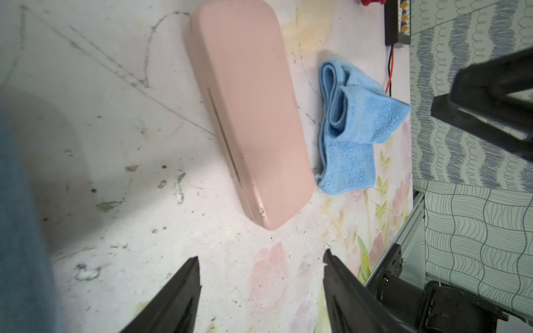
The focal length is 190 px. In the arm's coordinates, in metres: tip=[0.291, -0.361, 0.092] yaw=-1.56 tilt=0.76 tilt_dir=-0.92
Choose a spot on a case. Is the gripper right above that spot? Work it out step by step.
Case: at (248, 115)
Where the gripper would land: (209, 225)
Offset right in the image ≈ 0.019 m
Offset up in the image ≈ 0.082 m
Image right, in the arm's axes = (cos(yaw), sin(yaw)) = (cos(-1.56), sin(-1.56)) = (0.011, -1.000)
Image up, in the arm's axes = (-sin(yaw), cos(yaw)) = (1.000, 0.011)
Move = offset right * image right + offset up * image up = 0.019 * (0.011, -1.000) + 0.082 * (1.000, 0.011) = (0.082, -0.018) m
Goal = tip + move = (0.291, -0.361) + (0.082, -0.018) = (0.373, -0.379) m
Distance to move = sqrt(0.082^2 + (-0.018)^2) = 0.084 m
Lined up (within 0.02 m)? 0.084 >= 0.02, so no
